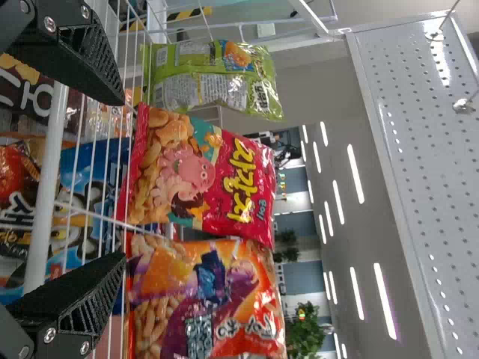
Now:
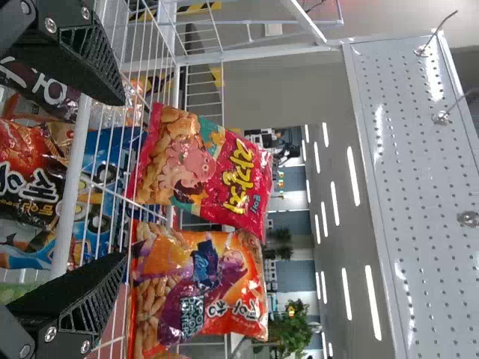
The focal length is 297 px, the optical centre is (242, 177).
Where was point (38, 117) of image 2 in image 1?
[18, 133]
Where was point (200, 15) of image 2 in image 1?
[190, 21]
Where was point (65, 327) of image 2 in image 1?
on the gripper
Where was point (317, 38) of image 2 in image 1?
[318, 29]
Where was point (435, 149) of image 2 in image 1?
[459, 142]
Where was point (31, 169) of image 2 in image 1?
[5, 193]
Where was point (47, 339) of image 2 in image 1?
on the gripper
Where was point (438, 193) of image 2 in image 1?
[468, 190]
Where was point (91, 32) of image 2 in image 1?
on the gripper
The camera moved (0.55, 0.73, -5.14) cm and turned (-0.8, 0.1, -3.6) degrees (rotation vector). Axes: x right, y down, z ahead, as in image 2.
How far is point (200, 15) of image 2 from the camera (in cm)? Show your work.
Same point in image 1: (190, 21)
Lens distortion: small
Without the rotation = (190, 21) rotated by (0.8, -0.1, 3.6) degrees = (199, 13)
Shift in y = 13 − 15 = -2 px, too small to triangulate
Depth ≈ 219.2 cm
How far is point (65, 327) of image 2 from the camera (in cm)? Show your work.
Same point in image 1: it moves with the camera, so can't triangulate
Depth ≈ 11.1 cm
